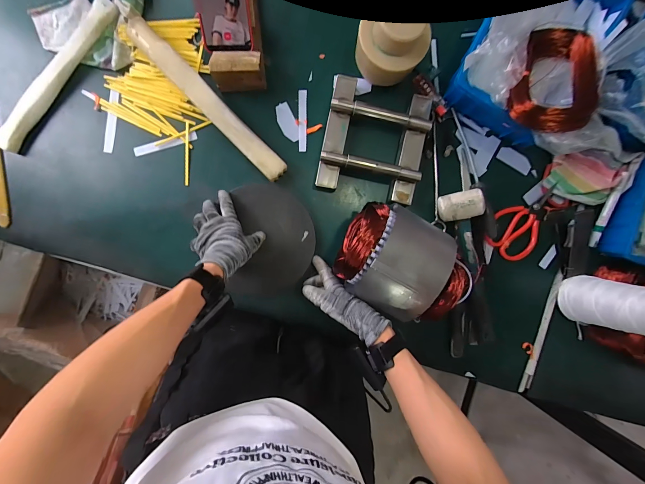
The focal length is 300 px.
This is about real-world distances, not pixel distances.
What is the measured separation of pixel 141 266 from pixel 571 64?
2.535 feet

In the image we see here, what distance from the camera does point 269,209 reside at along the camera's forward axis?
52.2 centimetres

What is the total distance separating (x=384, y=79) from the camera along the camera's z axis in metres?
0.507

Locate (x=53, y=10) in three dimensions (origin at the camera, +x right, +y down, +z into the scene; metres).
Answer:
(-0.451, -0.388, 0.501)

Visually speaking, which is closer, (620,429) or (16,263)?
(16,263)

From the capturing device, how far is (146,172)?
1.704ft

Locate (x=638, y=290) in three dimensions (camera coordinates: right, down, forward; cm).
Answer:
(46.2, 7.1, 43.6)

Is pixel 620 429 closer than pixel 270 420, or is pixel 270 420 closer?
pixel 270 420

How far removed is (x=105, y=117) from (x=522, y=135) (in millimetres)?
721

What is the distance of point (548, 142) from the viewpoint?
472mm

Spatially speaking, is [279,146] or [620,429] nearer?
[279,146]

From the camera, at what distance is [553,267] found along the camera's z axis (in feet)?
1.841

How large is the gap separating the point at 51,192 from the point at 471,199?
0.705 meters

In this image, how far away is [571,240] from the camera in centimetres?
53.5

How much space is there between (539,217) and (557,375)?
438 mm

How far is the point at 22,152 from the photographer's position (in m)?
0.503

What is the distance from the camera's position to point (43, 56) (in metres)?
0.509

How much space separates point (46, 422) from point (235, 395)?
0.195m

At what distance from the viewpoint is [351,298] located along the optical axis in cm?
45.6

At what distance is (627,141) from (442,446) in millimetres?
596

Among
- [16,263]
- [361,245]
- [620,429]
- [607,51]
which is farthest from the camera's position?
[620,429]

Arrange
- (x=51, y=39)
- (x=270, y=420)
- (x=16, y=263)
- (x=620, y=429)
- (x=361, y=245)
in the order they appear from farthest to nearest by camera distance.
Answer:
(x=620, y=429) > (x=16, y=263) > (x=51, y=39) > (x=361, y=245) > (x=270, y=420)

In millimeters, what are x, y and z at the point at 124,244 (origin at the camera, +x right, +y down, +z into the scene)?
(-344, 4, 519)
